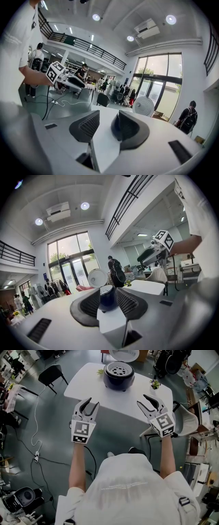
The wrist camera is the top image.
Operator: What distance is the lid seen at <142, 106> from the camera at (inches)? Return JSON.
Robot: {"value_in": 20.2}
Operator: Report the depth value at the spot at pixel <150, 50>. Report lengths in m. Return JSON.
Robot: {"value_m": 2.905}
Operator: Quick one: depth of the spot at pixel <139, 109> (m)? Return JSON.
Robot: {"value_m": 0.534}
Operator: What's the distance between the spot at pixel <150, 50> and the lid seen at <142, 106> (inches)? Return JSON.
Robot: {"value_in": 183.8}
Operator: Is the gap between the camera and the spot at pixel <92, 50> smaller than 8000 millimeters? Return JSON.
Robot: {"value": true}
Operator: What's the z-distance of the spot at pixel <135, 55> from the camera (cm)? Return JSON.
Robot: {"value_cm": 428.8}
